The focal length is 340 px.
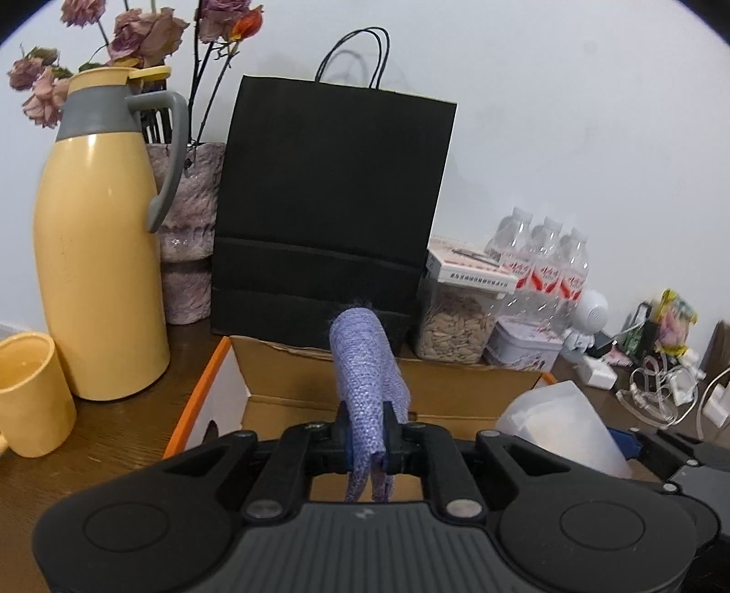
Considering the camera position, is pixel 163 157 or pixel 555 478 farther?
pixel 163 157

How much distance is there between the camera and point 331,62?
364mm

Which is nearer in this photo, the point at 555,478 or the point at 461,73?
the point at 555,478

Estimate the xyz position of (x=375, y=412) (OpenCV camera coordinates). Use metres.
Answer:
(0.004, 0.030, 0.119)

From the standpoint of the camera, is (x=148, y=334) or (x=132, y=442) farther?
(x=148, y=334)

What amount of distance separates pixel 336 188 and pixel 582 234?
0.412 m

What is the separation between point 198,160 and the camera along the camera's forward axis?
32.1 cm

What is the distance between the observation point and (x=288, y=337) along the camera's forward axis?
0.427 metres

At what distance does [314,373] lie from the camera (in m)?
0.309

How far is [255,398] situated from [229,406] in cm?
5.1

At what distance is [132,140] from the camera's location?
208 mm

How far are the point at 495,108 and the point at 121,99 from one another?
47.9 centimetres

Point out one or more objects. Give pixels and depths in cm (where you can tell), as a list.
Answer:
- yellow mug [32,392]
- black paper bag [333,205]: 36.3 cm
- yellow thermos jug [98,255]: 21.2 cm
- open cardboard box [292,378]: 31.2 cm
- folded purple cloth [367,374]: 12.9 cm

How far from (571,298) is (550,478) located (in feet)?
1.763

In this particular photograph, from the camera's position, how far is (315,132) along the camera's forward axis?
32.7 cm

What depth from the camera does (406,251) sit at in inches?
15.11

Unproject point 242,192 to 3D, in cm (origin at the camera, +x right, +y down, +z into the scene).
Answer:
(-14.1, -15.7, 34.9)

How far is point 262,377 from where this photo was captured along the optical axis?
1.010ft
